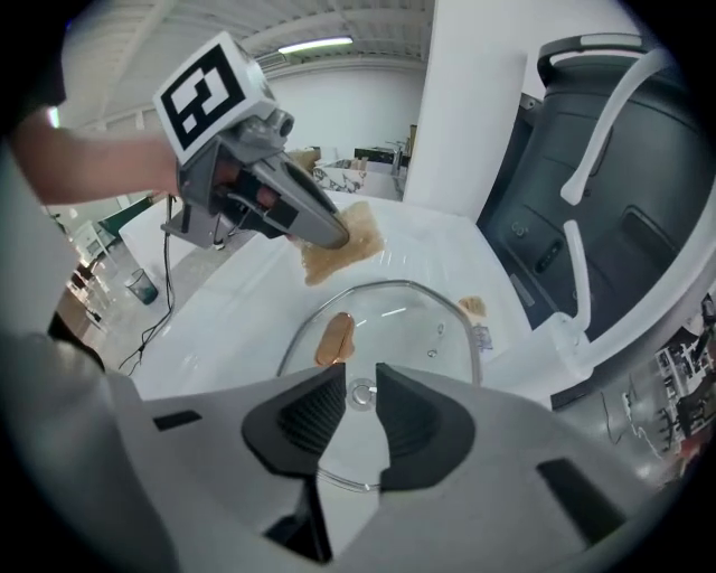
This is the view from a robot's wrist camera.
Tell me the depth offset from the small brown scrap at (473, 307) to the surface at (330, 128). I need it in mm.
2684
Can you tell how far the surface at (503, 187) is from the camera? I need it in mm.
395
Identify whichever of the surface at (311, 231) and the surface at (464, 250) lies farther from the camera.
surface at (464, 250)
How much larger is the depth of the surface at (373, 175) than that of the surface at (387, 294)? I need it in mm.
408
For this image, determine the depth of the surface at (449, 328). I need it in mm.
224
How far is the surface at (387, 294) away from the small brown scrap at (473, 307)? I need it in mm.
150
